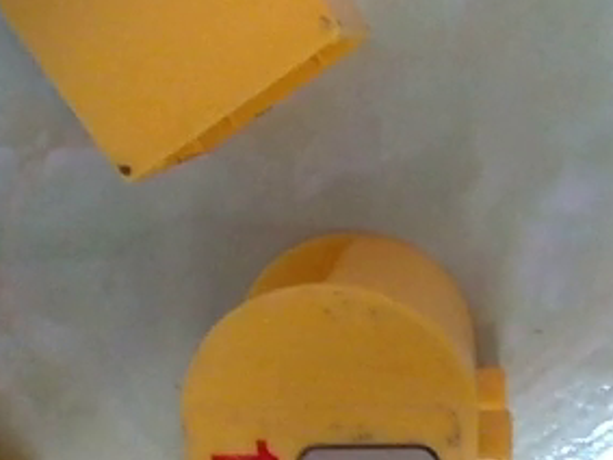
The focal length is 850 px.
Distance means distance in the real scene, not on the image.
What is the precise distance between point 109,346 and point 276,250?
0.033 meters

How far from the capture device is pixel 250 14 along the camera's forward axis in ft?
0.323

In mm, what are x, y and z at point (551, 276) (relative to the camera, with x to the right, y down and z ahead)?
(38, 7, 130)

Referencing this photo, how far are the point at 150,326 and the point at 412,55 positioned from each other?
0.199 feet

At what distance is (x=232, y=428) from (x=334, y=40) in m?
0.050

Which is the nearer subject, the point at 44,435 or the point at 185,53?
the point at 185,53

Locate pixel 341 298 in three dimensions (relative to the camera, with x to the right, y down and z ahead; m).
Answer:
(0.004, 0.009, 0.107)

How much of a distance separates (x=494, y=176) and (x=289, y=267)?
1.35 inches

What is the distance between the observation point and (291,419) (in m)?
0.108

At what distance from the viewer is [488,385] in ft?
0.404

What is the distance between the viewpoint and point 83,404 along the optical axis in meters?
0.148

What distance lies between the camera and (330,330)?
0.107 m

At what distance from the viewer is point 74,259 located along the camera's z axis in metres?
0.143

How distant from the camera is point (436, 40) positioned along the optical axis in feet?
0.412

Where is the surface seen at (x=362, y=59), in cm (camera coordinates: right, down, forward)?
(0.9, -2.5, 12.8)

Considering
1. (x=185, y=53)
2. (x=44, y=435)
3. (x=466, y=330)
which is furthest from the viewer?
(x=44, y=435)

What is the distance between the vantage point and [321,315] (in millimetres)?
107

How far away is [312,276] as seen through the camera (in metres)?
0.113

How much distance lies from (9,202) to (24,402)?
0.113 feet

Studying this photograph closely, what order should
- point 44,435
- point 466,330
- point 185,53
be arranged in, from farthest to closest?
point 44,435, point 466,330, point 185,53

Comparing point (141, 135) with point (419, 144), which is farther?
point (419, 144)

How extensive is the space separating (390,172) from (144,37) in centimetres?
4.5

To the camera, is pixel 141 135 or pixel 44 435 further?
pixel 44 435
